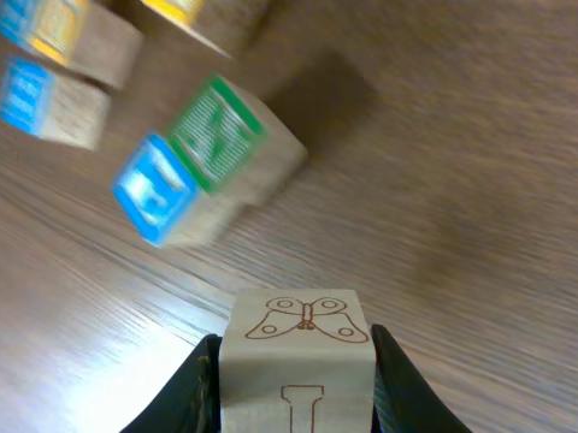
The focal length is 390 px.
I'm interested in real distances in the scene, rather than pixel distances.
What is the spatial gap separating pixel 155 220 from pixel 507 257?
0.115m

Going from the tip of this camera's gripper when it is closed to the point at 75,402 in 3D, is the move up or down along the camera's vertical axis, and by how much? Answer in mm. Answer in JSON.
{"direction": "down", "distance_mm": 63}

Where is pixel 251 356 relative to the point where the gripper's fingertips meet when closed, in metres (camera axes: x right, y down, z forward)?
(-0.006, -0.007, -0.022)

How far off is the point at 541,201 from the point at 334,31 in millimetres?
91

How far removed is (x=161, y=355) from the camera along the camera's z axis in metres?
0.175

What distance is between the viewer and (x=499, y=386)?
0.115 m

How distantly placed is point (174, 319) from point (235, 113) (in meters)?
0.097

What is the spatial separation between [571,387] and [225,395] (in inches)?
3.89

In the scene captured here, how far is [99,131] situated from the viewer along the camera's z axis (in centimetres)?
20.1

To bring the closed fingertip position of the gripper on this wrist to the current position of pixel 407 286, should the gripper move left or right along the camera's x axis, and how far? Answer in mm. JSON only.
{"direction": "right", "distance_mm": 40}

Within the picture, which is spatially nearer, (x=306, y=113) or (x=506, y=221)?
(x=506, y=221)

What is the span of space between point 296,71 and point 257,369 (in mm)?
115

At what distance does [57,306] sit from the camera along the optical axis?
21.1 centimetres

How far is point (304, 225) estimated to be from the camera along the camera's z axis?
14.6 centimetres

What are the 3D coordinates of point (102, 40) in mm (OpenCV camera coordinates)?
(-85, -80, 176)

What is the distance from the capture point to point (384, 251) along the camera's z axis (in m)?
0.132

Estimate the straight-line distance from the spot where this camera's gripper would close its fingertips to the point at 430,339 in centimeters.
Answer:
5.5

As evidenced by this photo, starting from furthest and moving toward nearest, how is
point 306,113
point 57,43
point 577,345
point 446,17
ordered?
point 57,43 → point 306,113 → point 446,17 → point 577,345

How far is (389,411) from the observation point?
0.204ft

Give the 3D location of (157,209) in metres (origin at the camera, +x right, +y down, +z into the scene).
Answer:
(-0.047, -0.002, 0.139)

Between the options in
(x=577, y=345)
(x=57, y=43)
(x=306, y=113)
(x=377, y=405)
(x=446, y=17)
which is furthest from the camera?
(x=57, y=43)

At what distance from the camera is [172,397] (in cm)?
6.5

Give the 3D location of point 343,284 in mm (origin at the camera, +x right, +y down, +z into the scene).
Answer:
(19, 24, 138)

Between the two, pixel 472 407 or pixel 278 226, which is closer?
pixel 472 407

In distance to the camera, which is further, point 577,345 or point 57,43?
point 57,43

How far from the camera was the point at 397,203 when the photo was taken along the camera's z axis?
13.1 centimetres

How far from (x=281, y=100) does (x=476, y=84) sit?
0.069m
